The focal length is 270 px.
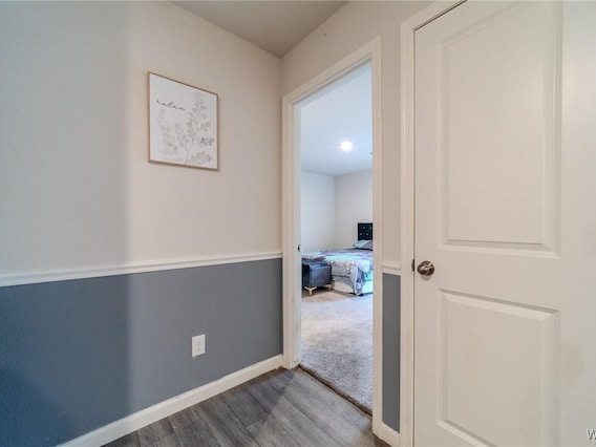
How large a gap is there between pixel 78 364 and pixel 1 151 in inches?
40.1

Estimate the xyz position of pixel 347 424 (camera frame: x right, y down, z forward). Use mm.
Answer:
(279, 1114, 1457)

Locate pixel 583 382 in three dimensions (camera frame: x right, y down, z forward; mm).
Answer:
(914, 508, 805)

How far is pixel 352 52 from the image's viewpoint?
151 cm

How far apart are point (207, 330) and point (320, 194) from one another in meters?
5.59

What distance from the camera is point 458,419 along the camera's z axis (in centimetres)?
108

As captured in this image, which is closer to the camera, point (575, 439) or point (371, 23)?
point (575, 439)

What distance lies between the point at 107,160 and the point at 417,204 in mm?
1565

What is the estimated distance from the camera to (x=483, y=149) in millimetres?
1008

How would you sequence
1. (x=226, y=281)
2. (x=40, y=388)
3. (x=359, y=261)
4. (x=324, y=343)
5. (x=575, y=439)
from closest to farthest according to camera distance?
1. (x=575, y=439)
2. (x=40, y=388)
3. (x=226, y=281)
4. (x=324, y=343)
5. (x=359, y=261)

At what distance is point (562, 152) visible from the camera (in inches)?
32.8

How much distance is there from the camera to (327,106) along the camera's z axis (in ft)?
9.83

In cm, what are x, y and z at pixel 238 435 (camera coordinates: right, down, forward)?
(-31, 111, 140)

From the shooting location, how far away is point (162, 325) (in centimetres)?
157

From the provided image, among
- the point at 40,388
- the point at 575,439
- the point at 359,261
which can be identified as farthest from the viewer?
the point at 359,261

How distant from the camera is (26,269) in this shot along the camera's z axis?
4.03 ft

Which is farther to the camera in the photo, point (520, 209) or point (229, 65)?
point (229, 65)

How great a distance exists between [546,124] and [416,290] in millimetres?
795

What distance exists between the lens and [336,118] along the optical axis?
3314 millimetres

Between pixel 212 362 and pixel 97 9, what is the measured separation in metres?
2.07

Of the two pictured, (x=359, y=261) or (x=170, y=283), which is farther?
(x=359, y=261)

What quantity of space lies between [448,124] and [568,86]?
0.37 metres

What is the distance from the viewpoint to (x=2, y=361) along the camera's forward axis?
1.17 metres
